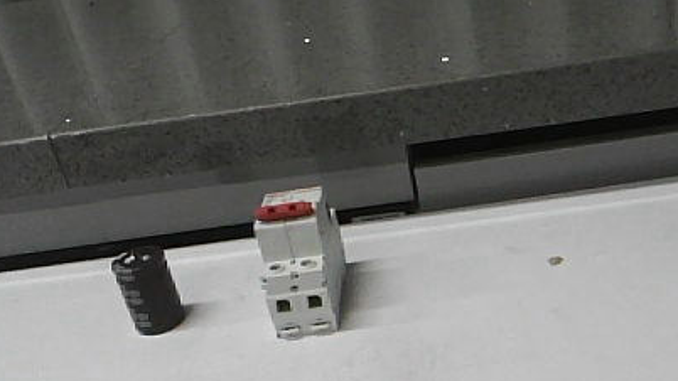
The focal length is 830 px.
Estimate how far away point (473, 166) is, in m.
0.572
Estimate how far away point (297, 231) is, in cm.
45.7
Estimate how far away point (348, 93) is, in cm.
52.8
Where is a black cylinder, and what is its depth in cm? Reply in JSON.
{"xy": [142, 273], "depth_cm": 47.9}
